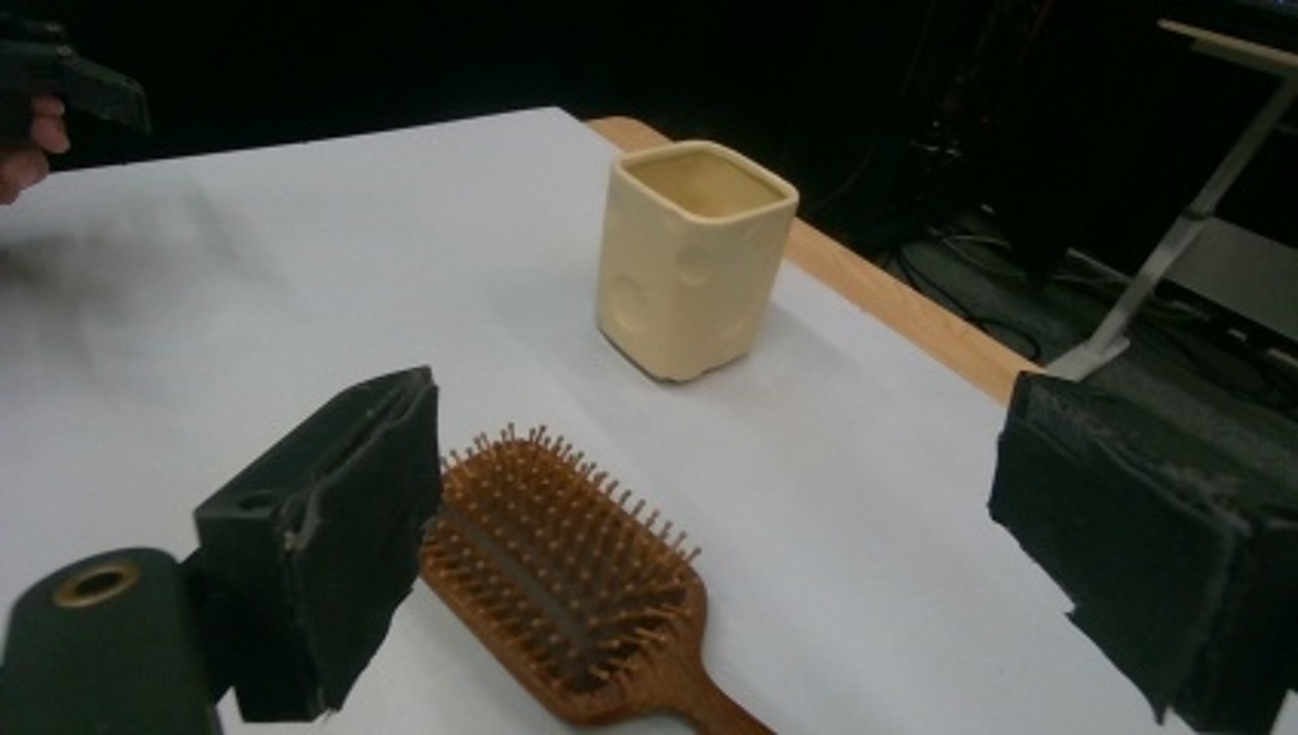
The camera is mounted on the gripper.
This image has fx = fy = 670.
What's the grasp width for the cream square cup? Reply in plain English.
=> A gripper closing on the cream square cup needs an opening of about 9.6 cm.
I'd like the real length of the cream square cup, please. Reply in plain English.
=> The longest measurement of the cream square cup is around 13.6 cm.
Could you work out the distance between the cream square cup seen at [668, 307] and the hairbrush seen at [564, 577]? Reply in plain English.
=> Straight-line distance, the cream square cup seen at [668, 307] to the hairbrush seen at [564, 577]: 15.1 cm.
